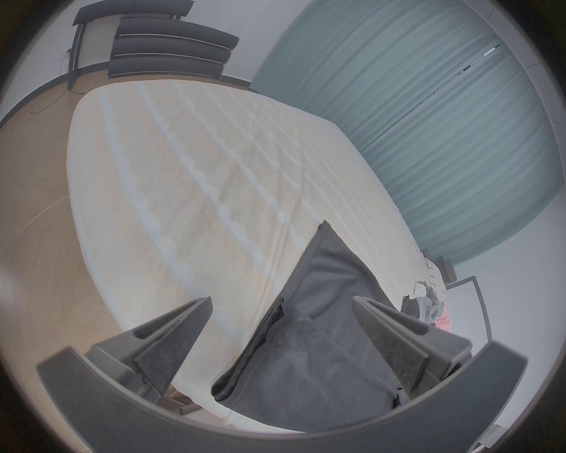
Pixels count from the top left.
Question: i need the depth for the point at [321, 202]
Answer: 32.7 centimetres

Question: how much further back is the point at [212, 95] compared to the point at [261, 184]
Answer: 4.0 centimetres

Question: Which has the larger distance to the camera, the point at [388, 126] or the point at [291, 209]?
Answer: the point at [388, 126]

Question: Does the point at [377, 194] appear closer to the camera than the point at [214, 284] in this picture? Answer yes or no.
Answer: no

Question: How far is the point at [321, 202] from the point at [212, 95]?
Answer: 37.3 centimetres

